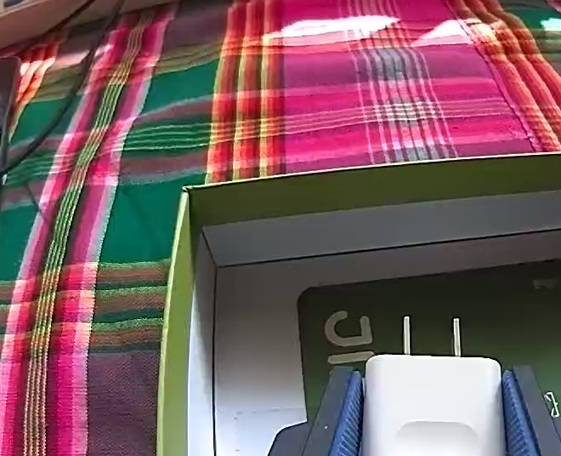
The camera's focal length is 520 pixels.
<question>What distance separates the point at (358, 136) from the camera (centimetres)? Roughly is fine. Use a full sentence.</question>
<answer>The camera sees the point at (358, 136) at a depth of 20 centimeters.</answer>
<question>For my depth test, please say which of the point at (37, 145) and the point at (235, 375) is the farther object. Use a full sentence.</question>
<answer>When the point at (37, 145) and the point at (235, 375) are compared by camera distance, the farther is the point at (37, 145).</answer>
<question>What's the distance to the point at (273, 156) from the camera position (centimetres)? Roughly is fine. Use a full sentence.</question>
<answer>From the lens, the point at (273, 156) is about 20 centimeters away.</answer>
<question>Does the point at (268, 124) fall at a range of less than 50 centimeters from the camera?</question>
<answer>yes</answer>
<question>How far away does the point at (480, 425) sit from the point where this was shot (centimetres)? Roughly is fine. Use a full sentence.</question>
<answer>The camera sees the point at (480, 425) at a depth of 10 centimeters.</answer>
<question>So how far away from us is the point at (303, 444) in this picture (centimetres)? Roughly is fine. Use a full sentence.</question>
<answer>Along the camera's viewing axis, the point at (303, 444) is 9 centimeters out.</answer>
